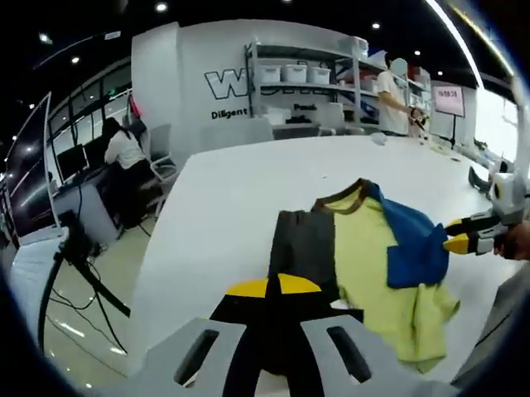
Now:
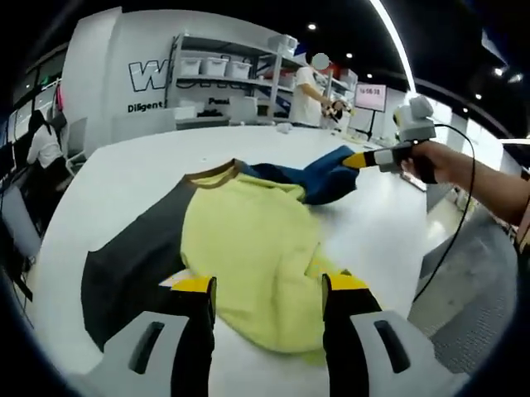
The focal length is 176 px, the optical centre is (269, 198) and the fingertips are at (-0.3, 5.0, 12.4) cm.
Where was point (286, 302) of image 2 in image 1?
[422, 325]
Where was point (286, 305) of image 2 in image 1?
[422, 328]
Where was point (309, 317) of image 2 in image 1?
[432, 335]
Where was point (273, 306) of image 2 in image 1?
[412, 328]
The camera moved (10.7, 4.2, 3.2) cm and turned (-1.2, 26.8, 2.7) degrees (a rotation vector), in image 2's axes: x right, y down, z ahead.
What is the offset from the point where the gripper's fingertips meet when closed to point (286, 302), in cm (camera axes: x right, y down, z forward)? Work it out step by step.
Same point in image 1: (422, 325)
Lens distortion: too large to triangulate
Depth ≈ 14.0 cm
Right of the camera ≈ 1.6 cm
Down from the camera ≈ 9.5 cm
From the fingertips = (right, down, depth) - fingertips = (1.6, 9.5, 14.0) - (-0.3, 5.0, 12.4) = (1.9, 4.5, 1.6) cm
Would the fingertips close on that exact spot? no
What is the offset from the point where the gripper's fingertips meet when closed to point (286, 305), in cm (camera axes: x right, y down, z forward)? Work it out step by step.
Same point in image 1: (422, 328)
Lens distortion: too large to triangulate
Depth ≈ 13.8 cm
Right of the camera ≈ 1.6 cm
Down from the camera ≈ 9.7 cm
From the fingertips = (right, down, depth) - fingertips = (1.6, 9.7, 13.8) - (-0.3, 5.0, 12.4) = (1.9, 4.7, 1.4) cm
Would the fingertips close on that exact spot? no
